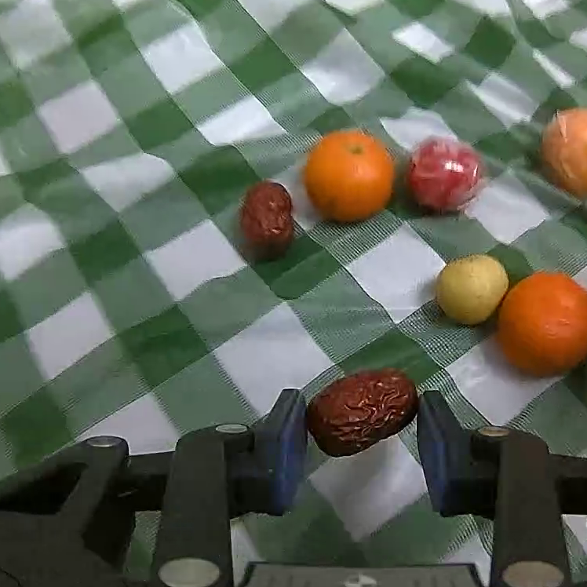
Q1. If the image were displayed upside down on a monitor, which of the wrinkled dark red date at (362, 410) or the small yellow fruit at (471, 286) would a viewer see further up the screen? Answer in JSON.
A1. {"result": "the wrinkled dark red date"}

Q2. In a depth map where nearer surfaces are rendered brighter, which of the small yellow fruit at (471, 286) or the wrinkled dark red date would appear darker? Answer in JSON.
A2. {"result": "the small yellow fruit"}

Q3. To make the wrinkled dark red date bump the small yellow fruit at (471, 286) by a sideways shove, should the shove go rightward or leftward, as the camera sees it? Answer in JSON.
A3. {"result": "rightward"}

Q4. If the two objects switched spots, which would shift right in the camera's view, the small yellow fruit at (471, 286) or the wrinkled dark red date? Answer in JSON.
A4. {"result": "the wrinkled dark red date"}

Q5. In a top-to-bottom list of what's in the photo, would the wrinkled dark red date be placed ahead of the small yellow fruit at (471, 286)? Answer in JSON.
A5. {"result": "no"}

